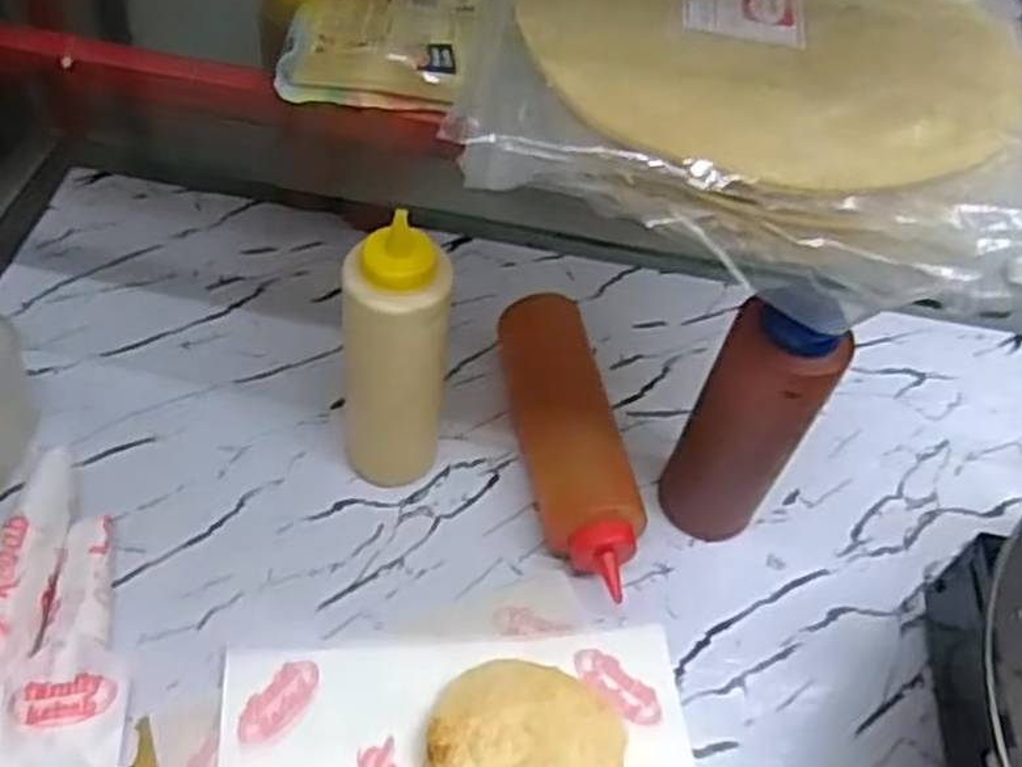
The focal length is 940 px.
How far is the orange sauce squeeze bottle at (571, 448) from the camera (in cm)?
60.3
